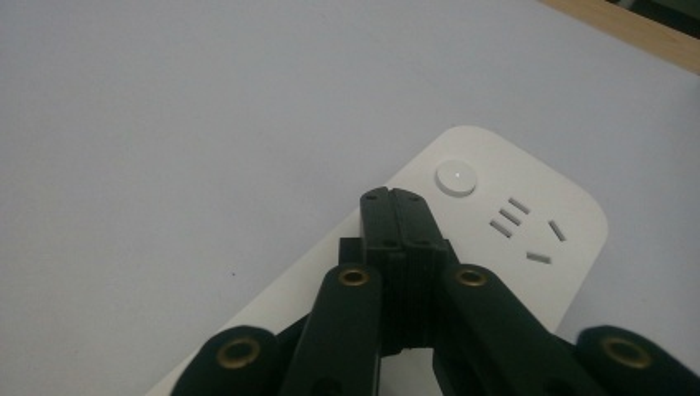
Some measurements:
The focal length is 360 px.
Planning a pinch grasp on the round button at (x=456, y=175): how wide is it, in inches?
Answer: 0.6 inches
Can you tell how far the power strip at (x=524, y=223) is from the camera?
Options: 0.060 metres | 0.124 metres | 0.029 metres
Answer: 0.124 metres
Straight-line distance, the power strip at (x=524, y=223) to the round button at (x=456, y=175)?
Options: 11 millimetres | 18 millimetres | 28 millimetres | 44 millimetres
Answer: 28 millimetres
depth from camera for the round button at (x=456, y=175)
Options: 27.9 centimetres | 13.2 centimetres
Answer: 13.2 centimetres
